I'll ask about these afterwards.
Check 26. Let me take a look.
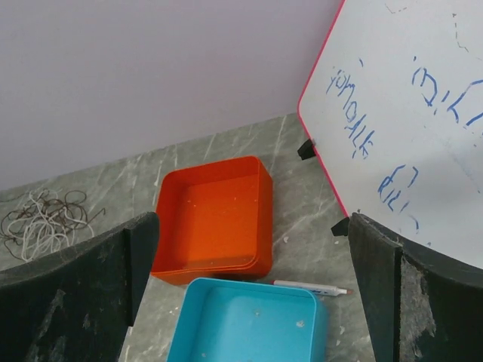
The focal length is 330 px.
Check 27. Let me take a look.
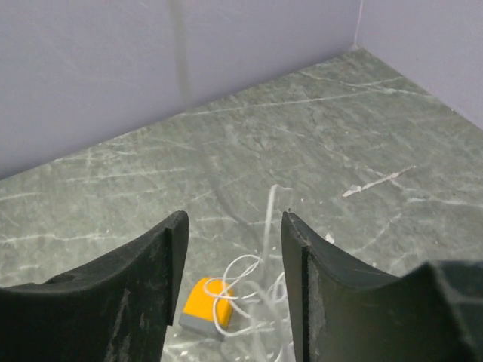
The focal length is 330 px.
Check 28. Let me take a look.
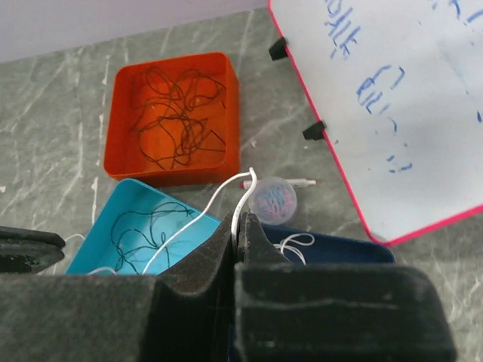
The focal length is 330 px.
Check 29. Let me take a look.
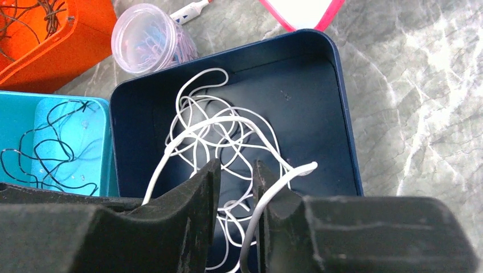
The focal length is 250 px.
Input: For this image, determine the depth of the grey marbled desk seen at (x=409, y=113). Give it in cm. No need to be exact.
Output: Around 19 centimeters
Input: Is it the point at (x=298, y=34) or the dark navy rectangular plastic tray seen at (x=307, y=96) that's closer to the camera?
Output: The point at (x=298, y=34)
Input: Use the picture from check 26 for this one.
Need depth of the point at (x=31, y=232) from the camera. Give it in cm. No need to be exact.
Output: Around 75 centimeters
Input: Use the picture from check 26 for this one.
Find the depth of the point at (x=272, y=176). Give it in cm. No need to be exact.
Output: Around 57 centimeters
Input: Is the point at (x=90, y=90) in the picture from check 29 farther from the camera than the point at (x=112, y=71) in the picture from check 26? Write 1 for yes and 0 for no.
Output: 0
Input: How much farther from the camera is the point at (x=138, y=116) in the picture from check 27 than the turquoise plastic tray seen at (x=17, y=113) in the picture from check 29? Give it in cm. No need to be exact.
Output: 27 centimeters
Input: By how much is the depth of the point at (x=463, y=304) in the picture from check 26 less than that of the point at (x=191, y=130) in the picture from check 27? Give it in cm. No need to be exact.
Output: 47 centimeters
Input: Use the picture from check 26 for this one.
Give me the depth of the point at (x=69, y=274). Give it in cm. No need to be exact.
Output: Around 9 centimeters
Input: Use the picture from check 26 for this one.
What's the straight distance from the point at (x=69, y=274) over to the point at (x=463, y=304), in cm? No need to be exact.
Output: Around 9 centimeters
